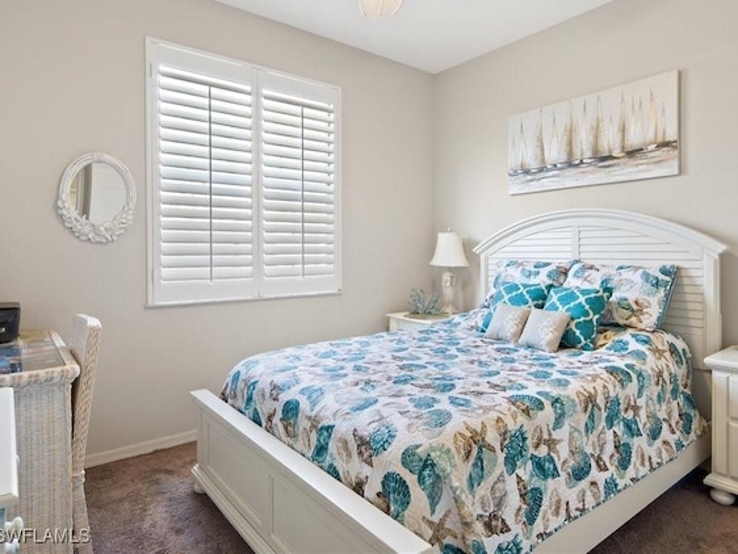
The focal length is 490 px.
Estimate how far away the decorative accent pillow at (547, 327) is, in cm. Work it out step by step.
Edge pixels: (552, 310), (536, 349)
Physical span: about 21.8 cm
Span in pixels = sqrt((552 - 536)^2 + (349 - 310)^2) = 42 px
Depth = focal length * physical span / span in pixels = 490 * 21.8 / 42 = 254.3 cm
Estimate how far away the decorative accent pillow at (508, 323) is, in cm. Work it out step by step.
Edge pixels: (513, 305), (499, 340)
Physical span: about 21.1 cm
Span in pixels = sqrt((513 - 499)^2 + (340 - 305)^2) = 38 px
Depth = focal length * physical span / span in pixels = 490 * 21.1 / 38 = 272.1 cm
